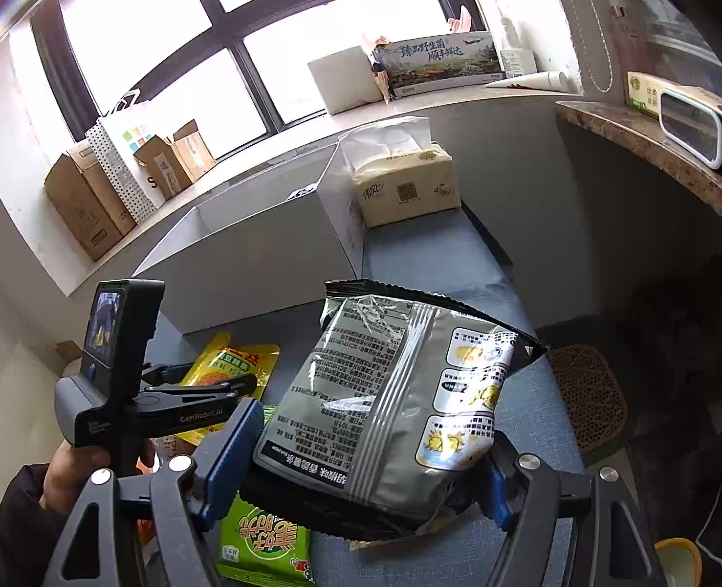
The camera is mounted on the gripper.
The spot at pixel (354, 255) has a depth from the camera of 12.8 in.
The real-world distance between the large grey chip bag located at (397, 391) and the spot at pixel (431, 171) is approximately 13.1 in.
From the viewpoint of this photo, the spot at pixel (501, 429) is 6.7 in away.
The distance of the spot at pixel (261, 332) from the spot at pixel (354, 255) is about 5.4 in.
The image puts the spot at pixel (226, 556) at a depth of 5.3 in.
Comparing the large grey chip bag located at (397, 391) with the spot at pixel (261, 332), the nearer to the camera is the large grey chip bag located at (397, 391).
Along the camera's viewing axis, the spot at pixel (366, 221) is 16.2 in out.
